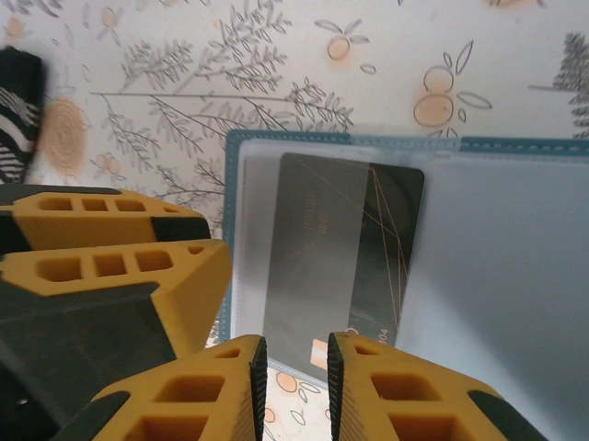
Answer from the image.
Query: What's the depth of the surface at (214, 304) in this frame? [centimeters] Just the number.
Result: 12.1
Query: Which is nearer in depth, the striped black-and-white sock @ (18, 102) or the surface at (69, 275)?
Result: surface at (69, 275)
Query: Which is closer: the surface at (437, 38), the surface at (194, 356)?
Result: surface at (194, 356)
Query: How much depth separates the surface at (210, 378) from the surface at (123, 276)? [centimeters] Just the number.
Result: 2.6
Query: The surface at (214, 304) and the striped black-and-white sock @ (18, 102): distance? [centimeters] Just the number.
Result: 20.5
Query: Could you estimate how far the surface at (459, 163) is from the camera? [centimeters] Just the number.
Result: 12.3
